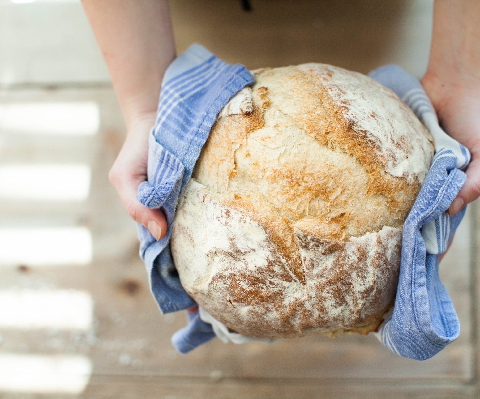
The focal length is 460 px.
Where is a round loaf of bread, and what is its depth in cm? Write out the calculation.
Location: (301, 203)
Edge pixels: (241, 332), (362, 75)
Size in pixels = sqrt((362 - 241)**2 + (332 - 75)**2) = 284 px
Actual size ~ 24.0 cm
Distance from the camera = focal length * actual size / size in pixels = 460 * 24.0 / 284 = 38.9 cm
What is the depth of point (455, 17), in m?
0.47
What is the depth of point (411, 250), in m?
0.38
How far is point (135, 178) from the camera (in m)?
0.46
